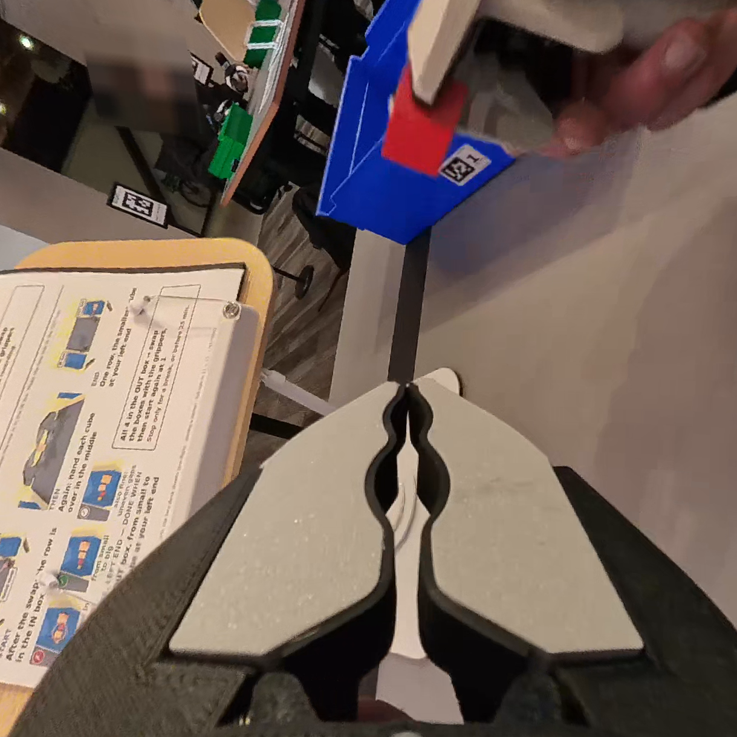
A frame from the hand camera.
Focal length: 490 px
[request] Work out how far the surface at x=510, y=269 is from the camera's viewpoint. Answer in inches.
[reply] 15.0
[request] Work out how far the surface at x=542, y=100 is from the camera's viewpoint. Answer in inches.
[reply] 8.2
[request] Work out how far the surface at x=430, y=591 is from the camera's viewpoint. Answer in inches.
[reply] 2.6
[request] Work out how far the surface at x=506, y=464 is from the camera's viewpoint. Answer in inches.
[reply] 3.6
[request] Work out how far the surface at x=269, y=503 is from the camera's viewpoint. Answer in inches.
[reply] 3.4
